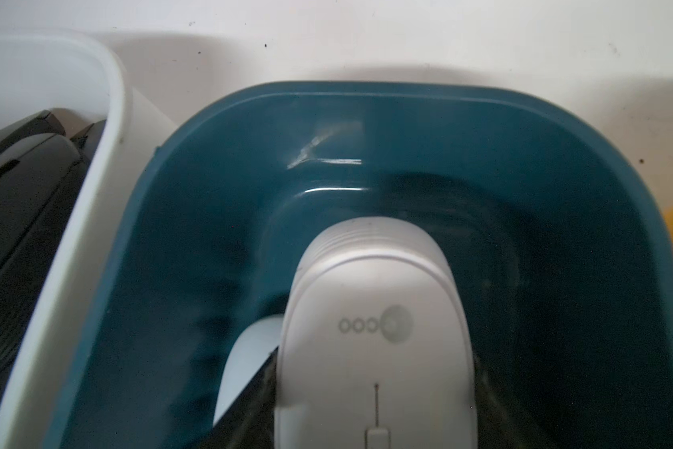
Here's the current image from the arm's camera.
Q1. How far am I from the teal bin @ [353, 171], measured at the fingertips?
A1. About 7.6 cm

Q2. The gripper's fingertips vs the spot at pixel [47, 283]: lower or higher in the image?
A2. Lower

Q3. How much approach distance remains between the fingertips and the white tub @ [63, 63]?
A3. About 7.8 cm

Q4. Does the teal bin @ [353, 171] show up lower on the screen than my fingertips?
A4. No

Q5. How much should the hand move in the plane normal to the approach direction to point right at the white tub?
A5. 15.0 cm to the left; 8.7 cm up

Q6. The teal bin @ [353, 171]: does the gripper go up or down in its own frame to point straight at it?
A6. Up

